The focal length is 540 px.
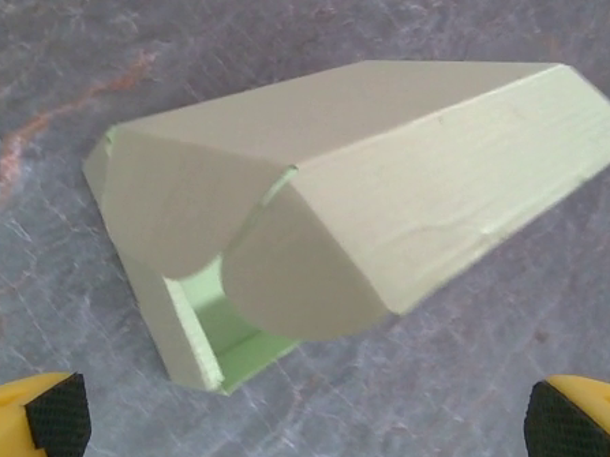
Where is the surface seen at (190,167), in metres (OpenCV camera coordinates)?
(-0.034, -0.018, 0.159)

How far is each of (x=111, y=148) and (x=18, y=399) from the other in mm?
143

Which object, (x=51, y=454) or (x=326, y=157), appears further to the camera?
(x=326, y=157)

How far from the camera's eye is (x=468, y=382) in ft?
1.109

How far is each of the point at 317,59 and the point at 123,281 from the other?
0.169 m

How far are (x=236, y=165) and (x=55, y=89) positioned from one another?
0.423 ft

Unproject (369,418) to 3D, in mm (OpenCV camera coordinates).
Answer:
(34, 101, 291)

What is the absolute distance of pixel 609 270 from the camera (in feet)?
1.504

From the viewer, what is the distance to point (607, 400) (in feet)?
0.264

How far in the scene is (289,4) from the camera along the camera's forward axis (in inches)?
11.99

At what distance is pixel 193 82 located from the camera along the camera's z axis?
26.2cm

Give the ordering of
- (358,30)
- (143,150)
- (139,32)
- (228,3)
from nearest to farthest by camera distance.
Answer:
(143,150) < (139,32) < (228,3) < (358,30)

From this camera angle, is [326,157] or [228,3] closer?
[326,157]

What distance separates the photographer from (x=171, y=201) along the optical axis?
0.558 ft

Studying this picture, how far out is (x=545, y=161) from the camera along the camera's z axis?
0.528 ft

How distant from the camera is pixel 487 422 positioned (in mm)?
342

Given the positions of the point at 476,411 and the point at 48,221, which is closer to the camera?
the point at 48,221

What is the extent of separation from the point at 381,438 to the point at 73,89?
232mm

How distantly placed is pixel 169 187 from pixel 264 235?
0.166 feet

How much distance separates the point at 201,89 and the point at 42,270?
11.3 cm

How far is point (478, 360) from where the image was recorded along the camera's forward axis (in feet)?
1.136

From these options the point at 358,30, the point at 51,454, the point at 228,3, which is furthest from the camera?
the point at 358,30

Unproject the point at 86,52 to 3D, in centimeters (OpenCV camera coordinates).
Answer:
(-9.7, -7.8, 23.4)
